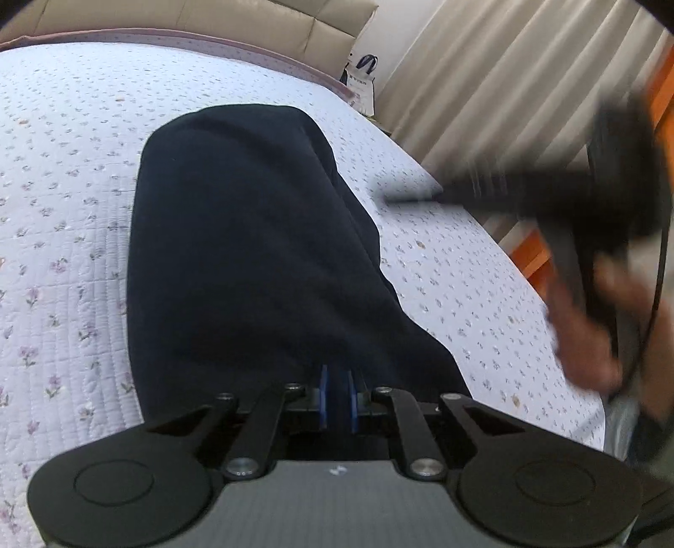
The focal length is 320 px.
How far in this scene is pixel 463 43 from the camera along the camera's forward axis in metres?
1.330

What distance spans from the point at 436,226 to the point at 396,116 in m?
1.657

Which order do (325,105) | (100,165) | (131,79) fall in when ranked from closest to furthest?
1. (100,165)
2. (131,79)
3. (325,105)

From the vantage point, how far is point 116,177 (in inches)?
10.28

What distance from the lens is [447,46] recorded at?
4.690ft

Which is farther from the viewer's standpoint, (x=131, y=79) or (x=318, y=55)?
(x=318, y=55)

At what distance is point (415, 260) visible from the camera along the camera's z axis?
44.9cm

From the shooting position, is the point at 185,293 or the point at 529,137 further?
the point at 529,137

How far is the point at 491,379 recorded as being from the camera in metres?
0.338

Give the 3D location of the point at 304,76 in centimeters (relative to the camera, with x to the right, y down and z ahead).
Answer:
(-19.4, -114.1, 133.9)

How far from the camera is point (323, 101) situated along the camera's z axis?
1.081 metres

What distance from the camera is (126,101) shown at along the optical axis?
0.388 meters

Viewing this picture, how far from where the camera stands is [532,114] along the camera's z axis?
1153 mm

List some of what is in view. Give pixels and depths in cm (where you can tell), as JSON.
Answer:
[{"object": "beige padded headboard", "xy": [189, 16]}, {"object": "floral white bedspread", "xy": [63, 210]}, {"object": "dark navy garment", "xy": [249, 261]}, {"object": "orange strip", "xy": [661, 84]}, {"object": "white bag", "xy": [362, 80], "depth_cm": 181.1}]

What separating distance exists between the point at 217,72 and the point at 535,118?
1.412 metres

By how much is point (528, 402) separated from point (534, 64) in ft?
5.485

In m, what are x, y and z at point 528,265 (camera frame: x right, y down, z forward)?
(0.901, -0.145, 1.332)

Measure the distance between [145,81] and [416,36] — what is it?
6.660ft
